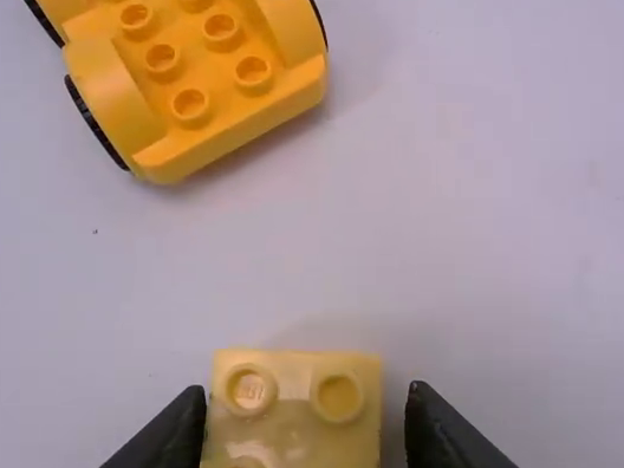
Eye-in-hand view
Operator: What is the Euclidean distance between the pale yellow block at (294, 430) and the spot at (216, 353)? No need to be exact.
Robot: Close to 20 mm.
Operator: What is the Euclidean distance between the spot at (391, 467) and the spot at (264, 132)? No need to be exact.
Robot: Close to 88 mm.
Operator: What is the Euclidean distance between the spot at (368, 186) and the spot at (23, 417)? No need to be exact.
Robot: Close to 99 mm.
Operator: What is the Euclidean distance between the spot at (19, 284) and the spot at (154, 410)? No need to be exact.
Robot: Close to 50 mm.
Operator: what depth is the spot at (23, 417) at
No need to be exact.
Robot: Its depth is about 105 mm.
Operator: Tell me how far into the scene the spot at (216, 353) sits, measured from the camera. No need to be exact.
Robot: Looks like 86 mm.
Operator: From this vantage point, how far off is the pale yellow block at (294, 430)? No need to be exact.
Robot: It's about 81 mm away.
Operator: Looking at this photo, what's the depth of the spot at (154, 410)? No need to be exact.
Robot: About 103 mm.
